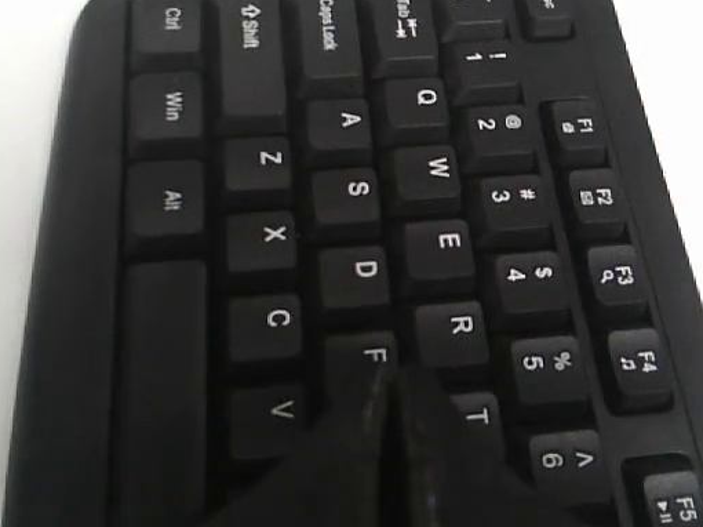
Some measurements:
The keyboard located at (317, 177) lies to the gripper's left.
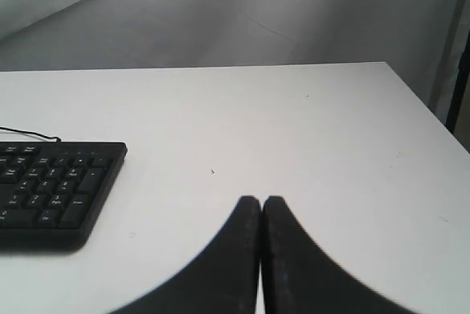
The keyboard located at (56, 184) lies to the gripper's left.
